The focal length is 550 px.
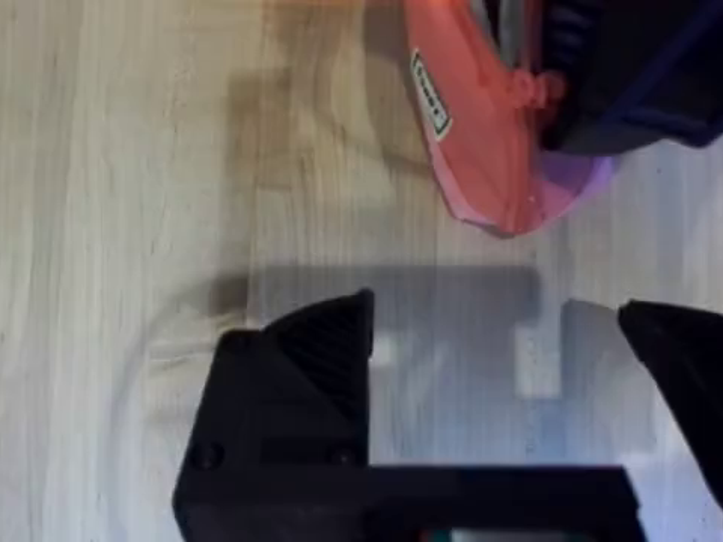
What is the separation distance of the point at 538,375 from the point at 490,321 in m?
0.035

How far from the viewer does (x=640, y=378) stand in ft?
0.857

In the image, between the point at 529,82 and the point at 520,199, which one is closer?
the point at 529,82

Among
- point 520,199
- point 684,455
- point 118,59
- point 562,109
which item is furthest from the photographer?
point 118,59

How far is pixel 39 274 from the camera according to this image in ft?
0.888

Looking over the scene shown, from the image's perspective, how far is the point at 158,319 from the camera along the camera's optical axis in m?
0.267

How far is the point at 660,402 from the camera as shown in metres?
0.260

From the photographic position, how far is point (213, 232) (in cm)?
27.1

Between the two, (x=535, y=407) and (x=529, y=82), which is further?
(x=535, y=407)

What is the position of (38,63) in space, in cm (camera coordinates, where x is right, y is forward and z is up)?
(-16.3, 28.2, 10.4)

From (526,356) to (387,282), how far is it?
0.076 meters

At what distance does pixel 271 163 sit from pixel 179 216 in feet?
0.170

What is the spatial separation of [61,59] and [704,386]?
0.316 m

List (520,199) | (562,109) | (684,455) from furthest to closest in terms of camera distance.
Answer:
1. (684,455)
2. (520,199)
3. (562,109)

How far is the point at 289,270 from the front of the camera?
0.269 metres

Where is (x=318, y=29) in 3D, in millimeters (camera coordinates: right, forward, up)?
(-22, 281, 123)

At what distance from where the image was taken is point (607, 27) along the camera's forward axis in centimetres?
13.4

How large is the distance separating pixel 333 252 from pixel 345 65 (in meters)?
0.095

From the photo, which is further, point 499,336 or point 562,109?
point 499,336

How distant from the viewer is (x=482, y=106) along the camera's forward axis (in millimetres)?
219

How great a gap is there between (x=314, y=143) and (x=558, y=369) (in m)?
0.163

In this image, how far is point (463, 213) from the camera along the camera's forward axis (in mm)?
261

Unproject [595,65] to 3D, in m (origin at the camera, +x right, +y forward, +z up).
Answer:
(0.060, 0.140, 0.053)
